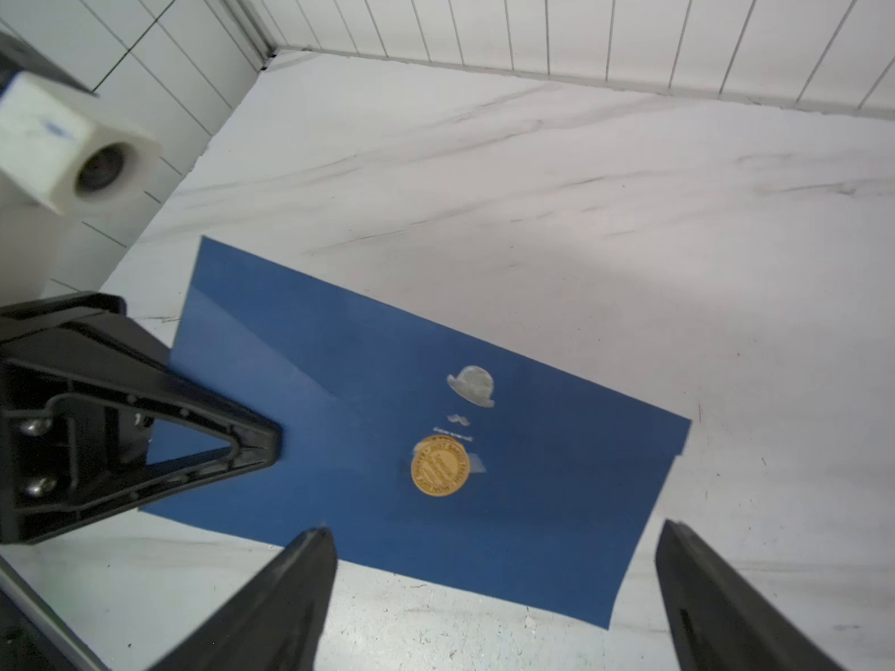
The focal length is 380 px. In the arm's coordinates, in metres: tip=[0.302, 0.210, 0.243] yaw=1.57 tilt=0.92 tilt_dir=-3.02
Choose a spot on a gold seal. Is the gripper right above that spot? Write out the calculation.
Gold seal: at (438, 467)
Spot straight below the gripper: (531, 539)
Error right in the image: about -0.033 m
Error up in the image: about 0.025 m
Image right, in the arm's axes = (cos(yaw), sin(yaw)) = (cos(1.57), sin(1.57)) = (0.001, 1.000)
Image up, in the arm's axes = (-sin(yaw), cos(yaw)) = (-1.000, 0.001)
Move = error right * image right + error up * image up = -0.033 * (0.001, 1.000) + 0.025 * (-1.000, 0.001) = (-0.025, -0.033) m
Goal = tip + move = (0.302, 0.210) + (-0.025, -0.033) = (0.277, 0.177) m
Length of the move = sqrt((-0.025)^2 + (-0.033)^2) = 0.041 m
Lined up (within 0.02 m)? 0.041 >= 0.02, so no
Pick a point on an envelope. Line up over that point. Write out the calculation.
Envelope: at (366, 380)
Spot straight below the gripper: (531, 539)
Error right in the image: about -0.056 m
Error up in the image: about 0.052 m
Image right, in the arm's axes = (cos(yaw), sin(yaw)) = (cos(1.57), sin(1.57)) = (0.001, 1.000)
Image up, in the arm's axes = (-sin(yaw), cos(yaw)) = (-1.000, 0.001)
Move = error right * image right + error up * image up = -0.056 * (0.001, 1.000) + 0.052 * (-1.000, 0.001) = (-0.052, -0.056) m
Goal = tip + move = (0.302, 0.210) + (-0.052, -0.056) = (0.250, 0.154) m
Length of the move = sqrt((-0.052)^2 + (-0.056)^2) = 0.076 m
Lined up before moving (within 0.02 m)? 0.076 >= 0.02, so no
